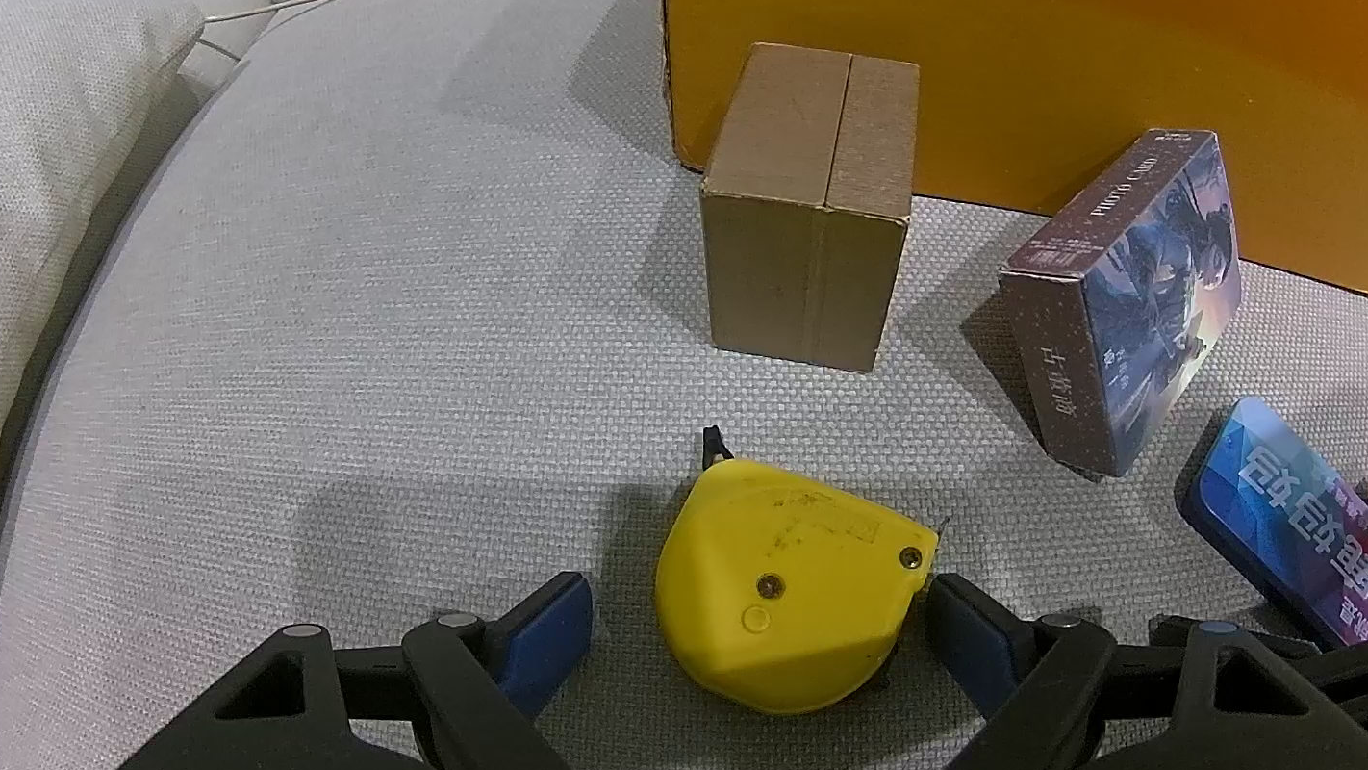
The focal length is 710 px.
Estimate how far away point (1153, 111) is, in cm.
16.8
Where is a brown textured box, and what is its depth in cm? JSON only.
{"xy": [806, 185], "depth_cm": 13.7}
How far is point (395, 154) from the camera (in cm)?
23.3
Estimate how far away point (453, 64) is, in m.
0.262
